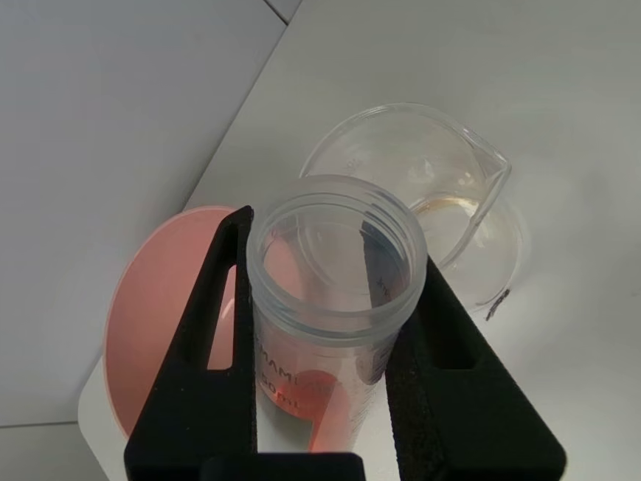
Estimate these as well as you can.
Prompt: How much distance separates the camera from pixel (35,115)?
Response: 275 mm.

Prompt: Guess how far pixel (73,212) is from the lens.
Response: 323 mm.

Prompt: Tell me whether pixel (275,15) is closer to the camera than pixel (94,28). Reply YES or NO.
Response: NO.

